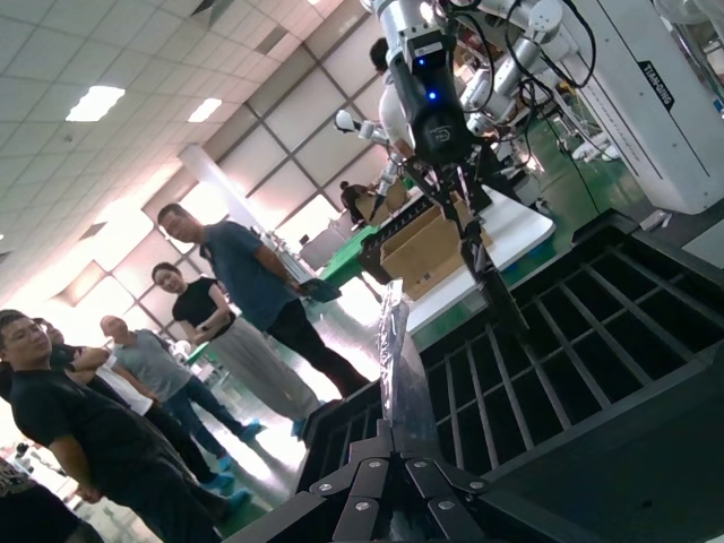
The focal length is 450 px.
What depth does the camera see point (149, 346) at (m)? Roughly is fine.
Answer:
About 3.4 m
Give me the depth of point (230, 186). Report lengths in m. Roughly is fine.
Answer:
About 6.7 m
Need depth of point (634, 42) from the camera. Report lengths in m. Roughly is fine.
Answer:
About 1.3 m
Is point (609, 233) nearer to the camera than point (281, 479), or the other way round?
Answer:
Point (609, 233)
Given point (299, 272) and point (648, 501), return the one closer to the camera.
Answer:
Point (648, 501)
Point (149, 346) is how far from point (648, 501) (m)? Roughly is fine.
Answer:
About 3.6 m
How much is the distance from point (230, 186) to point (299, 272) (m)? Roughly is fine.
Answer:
About 1.8 m
